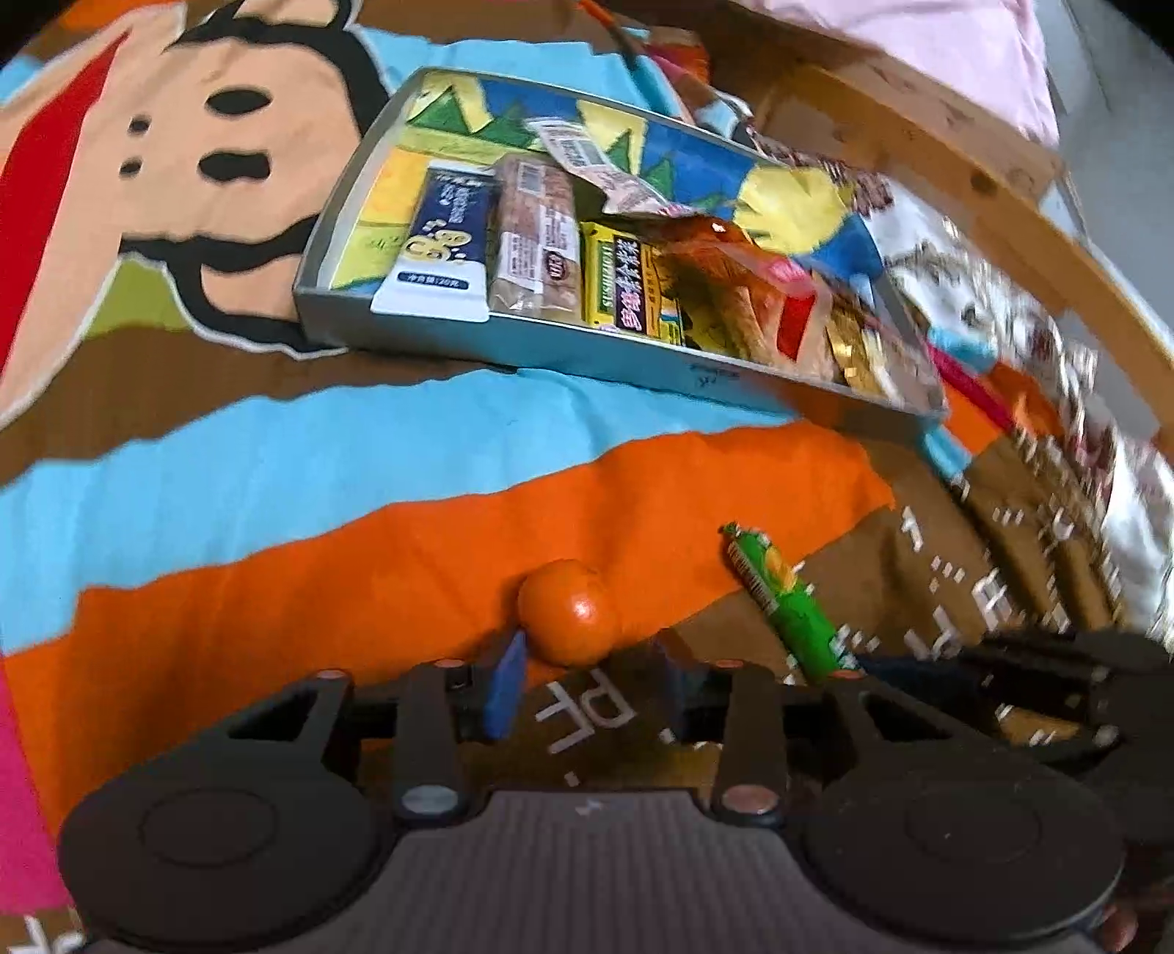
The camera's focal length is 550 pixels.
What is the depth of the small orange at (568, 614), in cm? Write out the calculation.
Physical size ≈ 3.2 cm
Opposite edges: (543, 565), (593, 663)
Apparent size = √((593 − 543)² + (663 − 565)²) = 110 px
Depth = focal length × physical size / apparent size = 550 × 3.2 / 110 = 16.0 cm
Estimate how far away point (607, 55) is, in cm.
34.9
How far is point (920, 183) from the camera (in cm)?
41.6
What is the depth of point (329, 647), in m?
0.133
